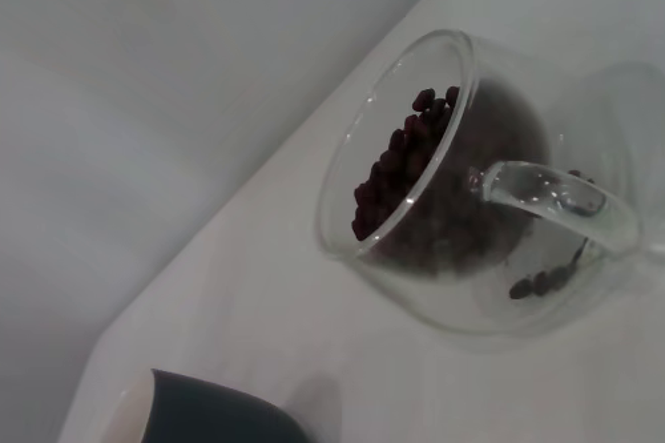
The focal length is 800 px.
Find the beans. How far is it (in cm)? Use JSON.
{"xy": [404, 156], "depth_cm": 29.8}
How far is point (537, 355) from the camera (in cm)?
27.8
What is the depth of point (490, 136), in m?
0.250
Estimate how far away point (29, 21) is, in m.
0.610
